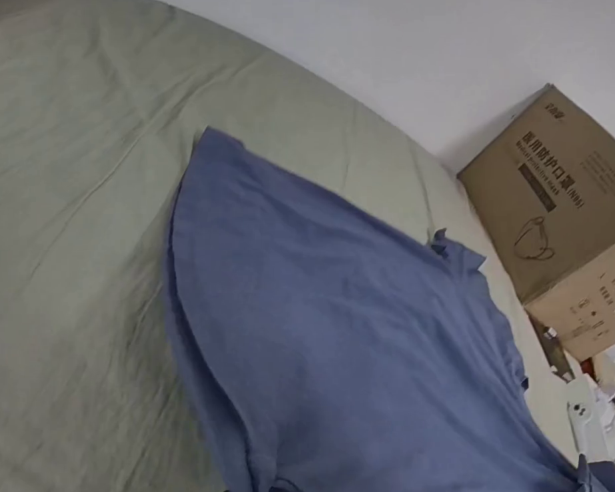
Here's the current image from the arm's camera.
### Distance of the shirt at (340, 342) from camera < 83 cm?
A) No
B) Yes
B)

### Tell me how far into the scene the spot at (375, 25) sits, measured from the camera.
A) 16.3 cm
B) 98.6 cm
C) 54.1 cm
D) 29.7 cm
B)

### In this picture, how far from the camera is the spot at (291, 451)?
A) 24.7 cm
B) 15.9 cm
A)

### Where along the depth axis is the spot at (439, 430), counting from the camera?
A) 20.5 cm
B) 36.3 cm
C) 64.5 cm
B)

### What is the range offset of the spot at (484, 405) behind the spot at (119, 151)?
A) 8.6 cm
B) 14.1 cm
A)

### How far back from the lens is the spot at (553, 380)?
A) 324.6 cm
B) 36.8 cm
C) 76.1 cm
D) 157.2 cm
C)

